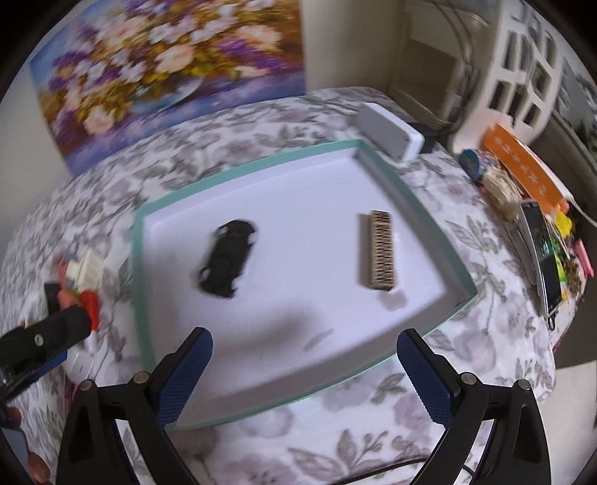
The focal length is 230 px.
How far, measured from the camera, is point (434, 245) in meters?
0.209

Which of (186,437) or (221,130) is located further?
(221,130)

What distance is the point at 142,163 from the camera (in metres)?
0.298

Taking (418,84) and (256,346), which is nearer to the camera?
(256,346)

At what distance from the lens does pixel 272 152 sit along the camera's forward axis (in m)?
0.288

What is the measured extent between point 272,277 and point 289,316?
0.128 ft

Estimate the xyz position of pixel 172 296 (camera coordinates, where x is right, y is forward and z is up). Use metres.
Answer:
(-0.126, 0.197, -0.032)

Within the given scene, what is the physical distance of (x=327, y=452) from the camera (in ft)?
0.456

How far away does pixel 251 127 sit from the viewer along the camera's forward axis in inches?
12.61

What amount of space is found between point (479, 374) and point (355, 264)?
0.177m

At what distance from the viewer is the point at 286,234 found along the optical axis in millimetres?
226

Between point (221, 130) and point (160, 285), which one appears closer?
point (160, 285)

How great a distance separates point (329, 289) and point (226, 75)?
422mm

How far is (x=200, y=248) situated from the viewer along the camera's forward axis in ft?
0.722

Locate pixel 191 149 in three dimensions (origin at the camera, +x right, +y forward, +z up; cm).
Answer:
(-17.4, 30.1, 17.9)

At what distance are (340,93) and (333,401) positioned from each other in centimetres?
52.8

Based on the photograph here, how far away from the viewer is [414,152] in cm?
26.6

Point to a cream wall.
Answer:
(343, 41)
